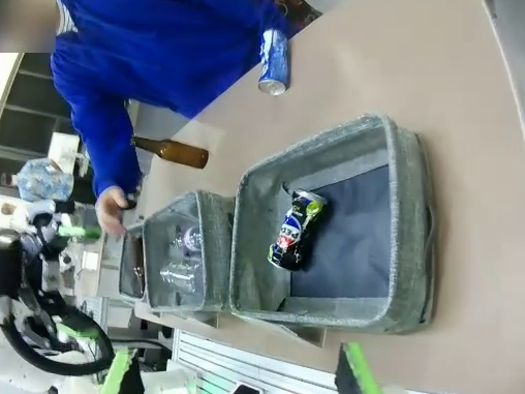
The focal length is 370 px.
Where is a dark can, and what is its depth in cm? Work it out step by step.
Pixel: (297, 230)
Edges: (282, 267), (312, 194)
Apparent span = sqrt((312 - 282)**2 + (267 - 194)**2) = 79 px
True span ~ 11.1 cm
Distance from the camera = focal length * true span / apparent span = 370 * 11.1 / 79 = 52.0 cm
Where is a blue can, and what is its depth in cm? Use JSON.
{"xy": [272, 62], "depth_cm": 62.5}
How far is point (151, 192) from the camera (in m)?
1.284
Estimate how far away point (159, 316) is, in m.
1.050
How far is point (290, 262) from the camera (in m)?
0.518
